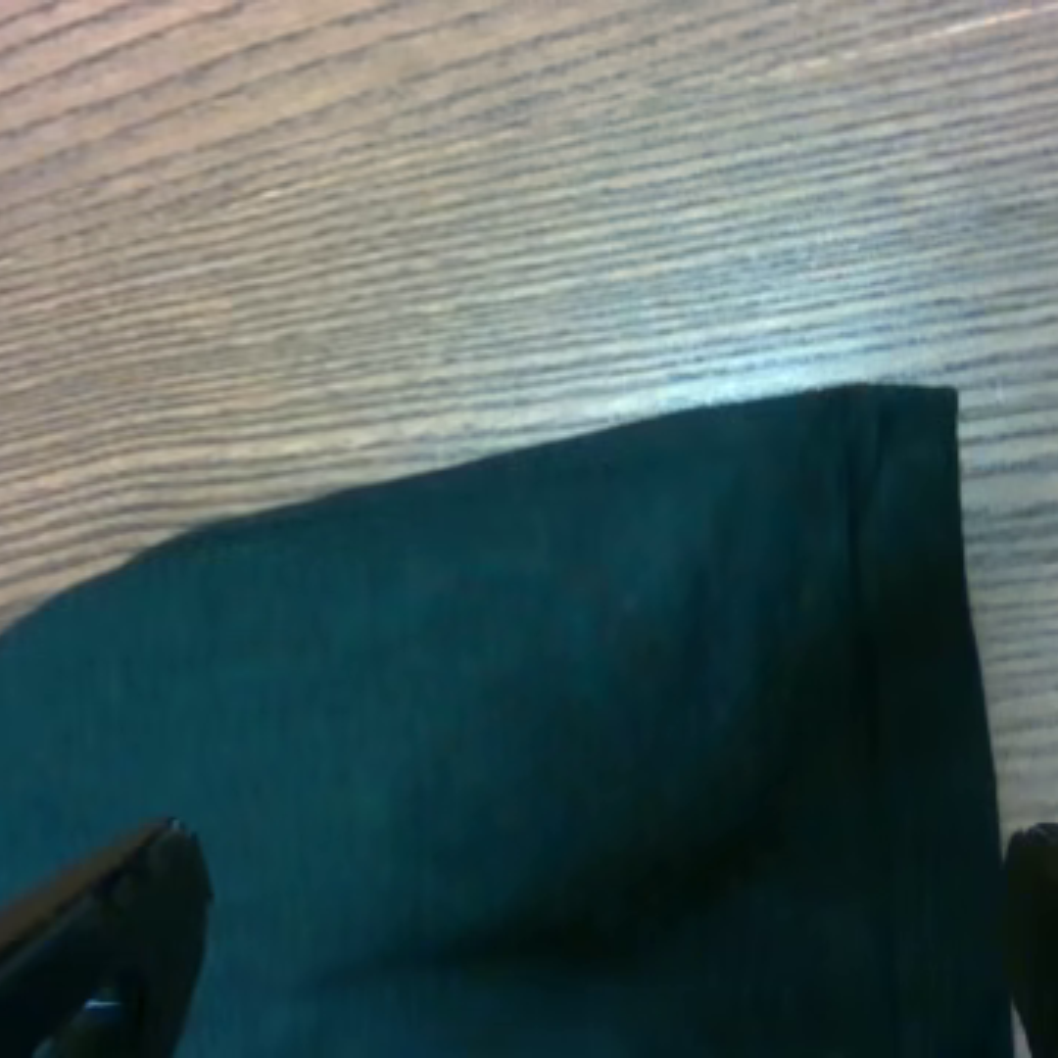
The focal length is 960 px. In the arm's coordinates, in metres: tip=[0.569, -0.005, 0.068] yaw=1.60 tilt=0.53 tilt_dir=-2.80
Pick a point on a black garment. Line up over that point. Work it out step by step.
Black garment: at (539, 700)
Going straight down, the gripper lands at: (669, 760)
Error right in the image ≈ -0.022 m
Error up in the image ≈ 0.010 m
Image right, in the arm's axes = (cos(yaw), sin(yaw)) = (cos(1.60), sin(1.60)) = (-0.029, 1.000)
Image up, in the arm's axes = (-sin(yaw), cos(yaw)) = (-1.000, -0.029)
Move = error right × image right + error up × image up = -0.022 × (-0.029, 1.000) + 0.010 × (-1.000, -0.029) = (-0.009, -0.022) m
Goal = tip + move = (0.569, -0.005) + (-0.009, -0.022) = (0.560, -0.027) m
Distance to move = √((-0.009)² + (-0.022)²) = 0.024 m
Lined up before moving (within 0.02 m)? 0.024 ≥ 0.02, so no
